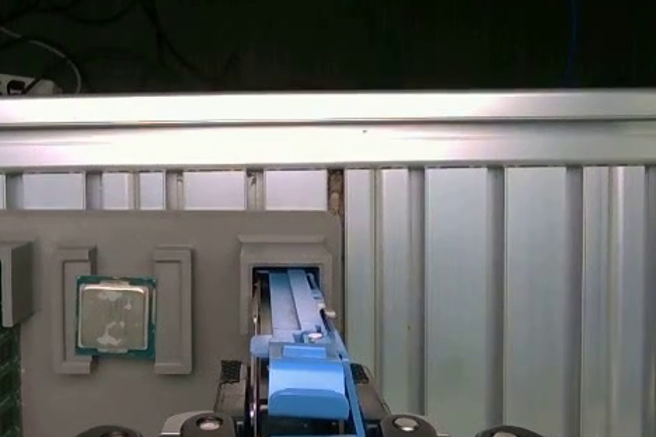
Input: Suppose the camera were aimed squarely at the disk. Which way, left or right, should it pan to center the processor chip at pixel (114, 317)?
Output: Left.
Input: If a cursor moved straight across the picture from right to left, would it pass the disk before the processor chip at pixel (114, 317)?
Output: Yes.
